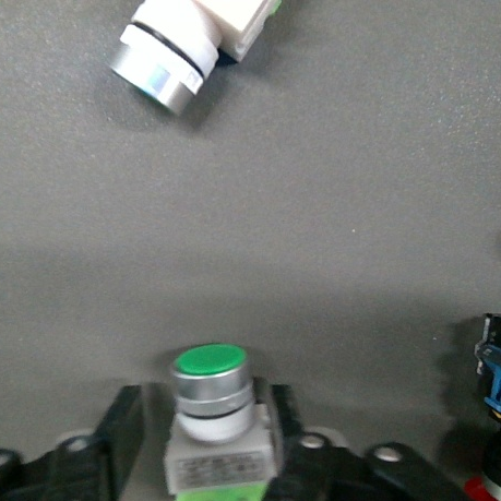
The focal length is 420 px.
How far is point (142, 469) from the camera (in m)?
0.172
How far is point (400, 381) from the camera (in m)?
0.167
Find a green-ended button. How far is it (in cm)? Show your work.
Location: (212, 359)
Edge pixels: (176, 365), (245, 353)
Size in the image = sqrt((245 - 176)^2 + (365 - 353)^2) = 70 px
Physical size: about 2.3 cm
Depth = focal length * physical size / size in the image = 420 * 2.3 / 70 = 13.8 cm
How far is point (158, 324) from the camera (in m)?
0.162
